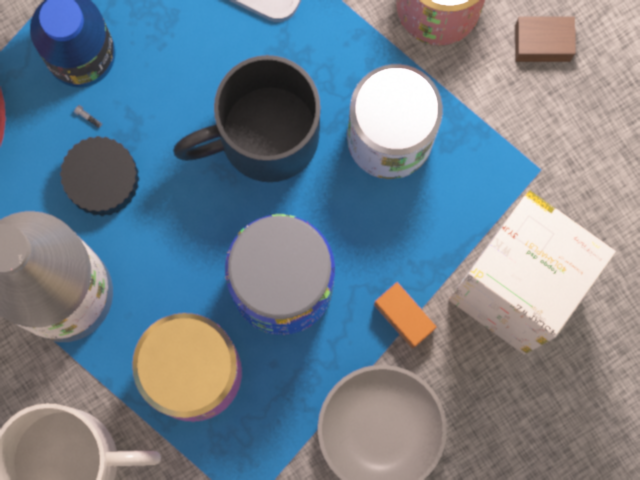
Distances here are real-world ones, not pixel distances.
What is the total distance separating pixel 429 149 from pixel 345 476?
0.826 feet

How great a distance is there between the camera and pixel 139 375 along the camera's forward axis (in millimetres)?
1394

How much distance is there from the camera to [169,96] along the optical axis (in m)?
1.529

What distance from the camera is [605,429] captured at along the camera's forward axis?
150.2 centimetres

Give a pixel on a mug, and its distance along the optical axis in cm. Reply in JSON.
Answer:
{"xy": [62, 446], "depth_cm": 149.4}

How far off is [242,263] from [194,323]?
58mm

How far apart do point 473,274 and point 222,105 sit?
255mm

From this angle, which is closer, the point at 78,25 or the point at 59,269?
the point at 59,269

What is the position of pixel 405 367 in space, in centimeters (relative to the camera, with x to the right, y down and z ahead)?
(6.5, 9.7, 150.7)

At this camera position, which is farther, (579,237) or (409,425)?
(409,425)

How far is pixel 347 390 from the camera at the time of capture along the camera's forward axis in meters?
1.490

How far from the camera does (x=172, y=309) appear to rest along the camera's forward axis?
1.510m

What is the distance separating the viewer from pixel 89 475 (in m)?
1.492

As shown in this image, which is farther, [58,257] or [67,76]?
[67,76]

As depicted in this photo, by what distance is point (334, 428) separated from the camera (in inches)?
58.66

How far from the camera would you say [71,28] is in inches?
55.51

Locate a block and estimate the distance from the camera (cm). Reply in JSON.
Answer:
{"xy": [404, 315], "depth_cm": 148.0}

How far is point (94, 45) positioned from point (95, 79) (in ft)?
0.252

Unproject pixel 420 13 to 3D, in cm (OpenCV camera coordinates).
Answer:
(7.4, -16.7, 145.2)
